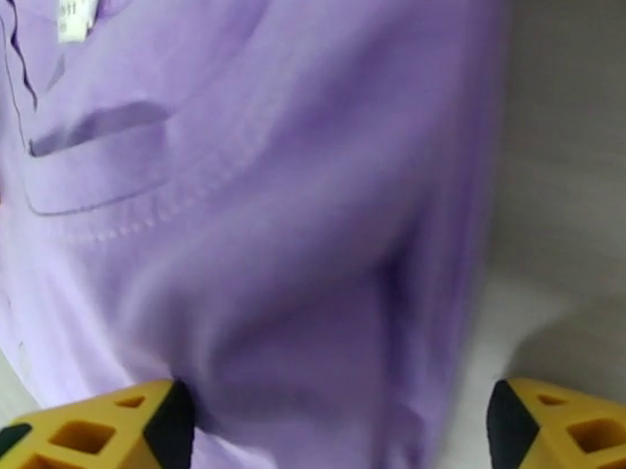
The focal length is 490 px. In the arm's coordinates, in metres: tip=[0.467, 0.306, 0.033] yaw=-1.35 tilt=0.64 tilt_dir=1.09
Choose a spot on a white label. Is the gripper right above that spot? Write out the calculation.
White label: pixel (76, 9)
Going straight down, the gripper lands at: (359, 410)
Offset right in the picture ≈ -0.098 m
Offset up in the picture ≈ 0.097 m
Picture right, in the arm's axes = (cos(yaw), sin(yaw)) = (cos(-1.35), sin(-1.35)) = (0.219, -0.976)
Picture up, in the arm's axes = (-sin(yaw), cos(yaw)) = (0.976, 0.219)
Move = offset right · picture right + offset up · picture up = -0.098 · (0.219, -0.976) + 0.097 · (0.976, 0.219) = (0.073, 0.117) m
Target = tip + move = (0.467, 0.306) + (0.073, 0.117) = (0.540, 0.423) m
Length of the move = √(0.073² + 0.117²) = 0.138 m
Lined up (within 0.02 m)? 0.138 ≥ 0.02, so no
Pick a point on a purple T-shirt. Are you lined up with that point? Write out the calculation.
Purple T-shirt: pixel (244, 176)
Going straight down, the gripper lands at: (359, 410)
Offset right in the picture ≈ -0.020 m
Offset up in the picture ≈ 0.049 m
Picture right, in the arm's axes = (cos(yaw), sin(yaw)) = (cos(-1.35), sin(-1.35)) = (0.219, -0.976)
Picture up, in the arm's axes = (-sin(yaw), cos(yaw)) = (0.976, 0.219)
Move = offset right · picture right + offset up · picture up = -0.020 · (0.219, -0.976) + 0.049 · (0.976, 0.219) = (0.043, 0.030) m
Target = tip + move = (0.467, 0.306) + (0.043, 0.030) = (0.510, 0.336) m
Length of the move = √(0.043² + 0.030²) = 0.052 m
Lined up (within 0.02 m)? 0.052 ≥ 0.02, so no
